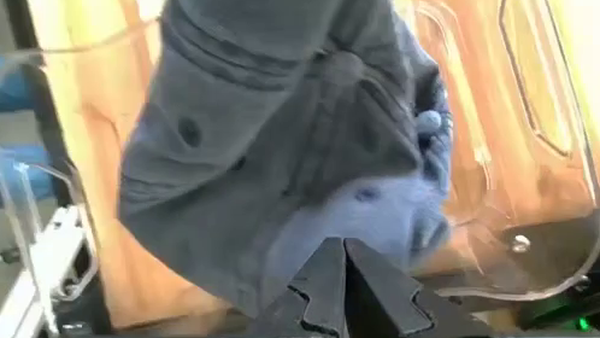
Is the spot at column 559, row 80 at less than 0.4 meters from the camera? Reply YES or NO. YES
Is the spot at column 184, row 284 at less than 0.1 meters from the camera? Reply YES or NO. NO
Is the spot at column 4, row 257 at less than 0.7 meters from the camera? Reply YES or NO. NO
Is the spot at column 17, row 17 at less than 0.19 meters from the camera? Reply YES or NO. NO
